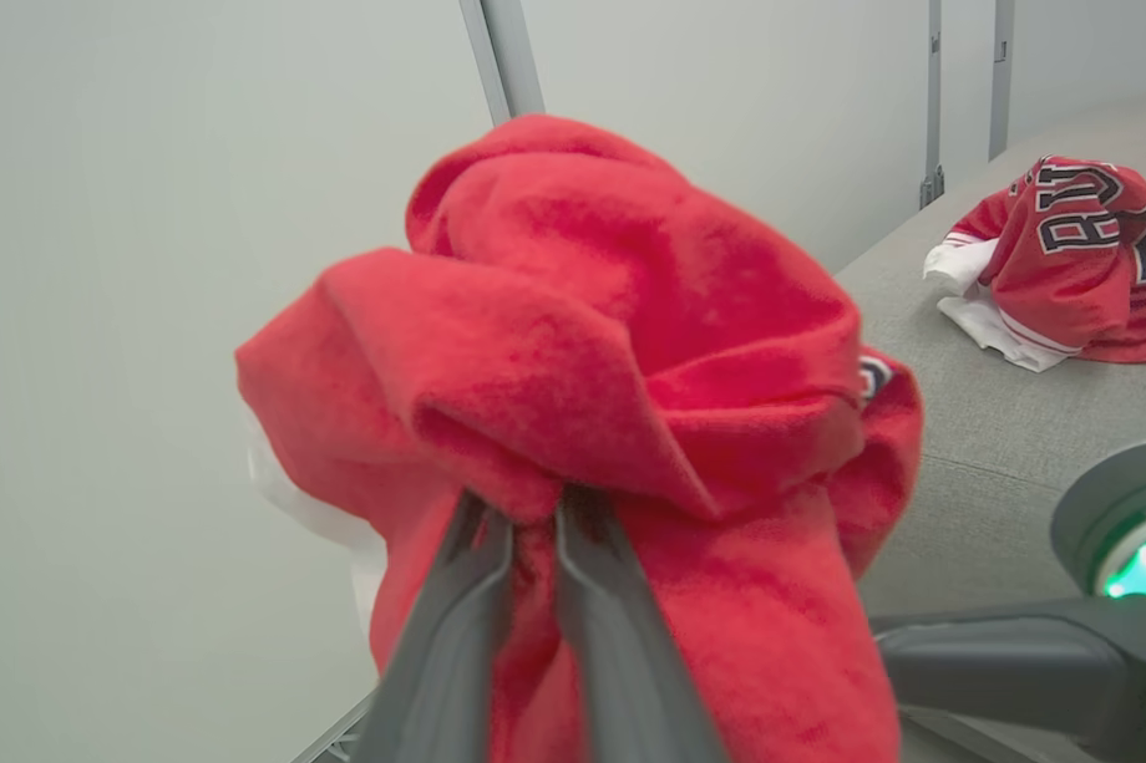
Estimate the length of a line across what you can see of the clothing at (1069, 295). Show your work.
Actual size: about 13.3 cm
Edge pixels: (1038, 371), (1123, 167)
Apparent size = sqrt((1123 - 1038)^2 + (371 - 167)^2) = 221 px
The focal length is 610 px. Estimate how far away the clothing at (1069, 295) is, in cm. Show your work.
Depth = focal length * actual size / apparent size = 610 * 13.3 / 221 = 36.7 cm
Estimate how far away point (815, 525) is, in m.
0.093
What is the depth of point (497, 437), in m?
0.083
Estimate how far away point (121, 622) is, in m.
0.514
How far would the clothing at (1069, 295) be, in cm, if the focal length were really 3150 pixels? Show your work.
Depth = focal length * actual size / apparent size = 3150 * 13.3 / 221 = 189.6 cm
